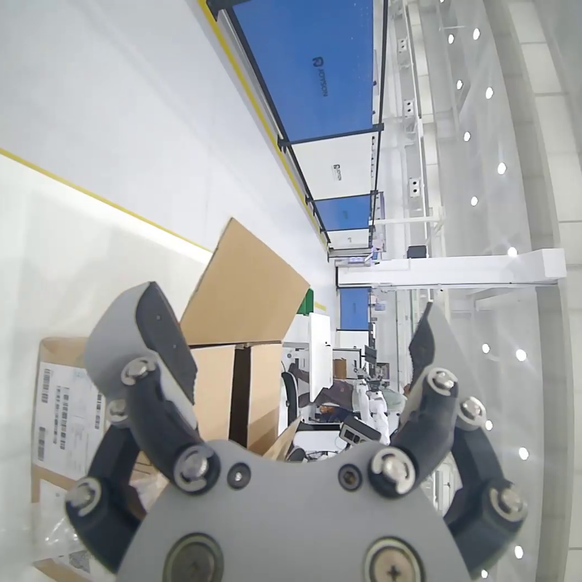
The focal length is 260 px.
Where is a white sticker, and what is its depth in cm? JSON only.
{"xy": [69, 409], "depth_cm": 21.6}
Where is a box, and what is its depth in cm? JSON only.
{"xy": [246, 300], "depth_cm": 30.8}
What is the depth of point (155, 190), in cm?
123.5
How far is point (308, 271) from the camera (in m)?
4.478
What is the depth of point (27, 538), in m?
0.203
